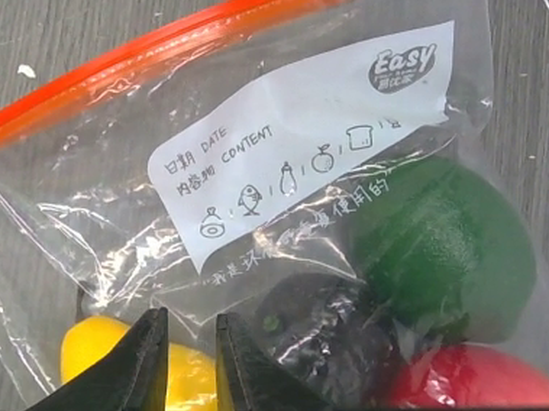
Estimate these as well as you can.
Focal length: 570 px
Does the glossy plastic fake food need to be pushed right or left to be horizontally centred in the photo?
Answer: left
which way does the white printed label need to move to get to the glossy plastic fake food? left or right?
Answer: right
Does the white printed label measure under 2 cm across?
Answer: no
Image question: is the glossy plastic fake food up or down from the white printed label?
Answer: down
